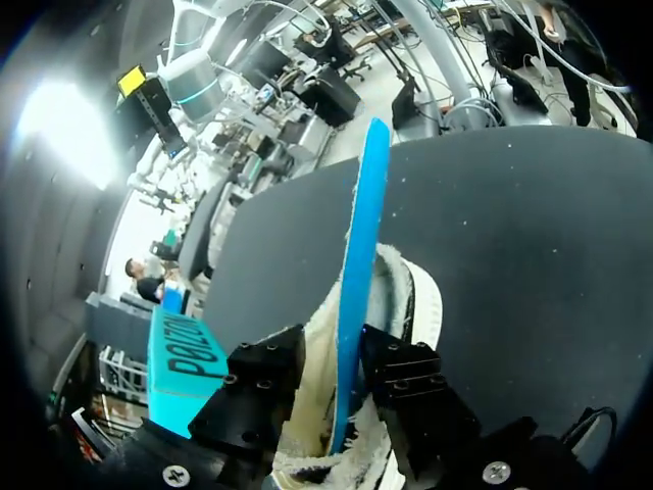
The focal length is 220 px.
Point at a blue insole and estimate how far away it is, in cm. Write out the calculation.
Position in the image: (352, 277)
Edge pixels: (341, 284), (371, 287)
Span in the image = √((371 − 341)² + (287 − 284)²) = 30 px
Actual span ≈ 1.4 cm
Distance = focal length × actual span ÷ span in the image = 220 × 1.4 ÷ 30 = 10.3 cm
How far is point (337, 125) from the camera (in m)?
1.943
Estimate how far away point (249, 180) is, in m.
2.792
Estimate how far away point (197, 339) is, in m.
0.361
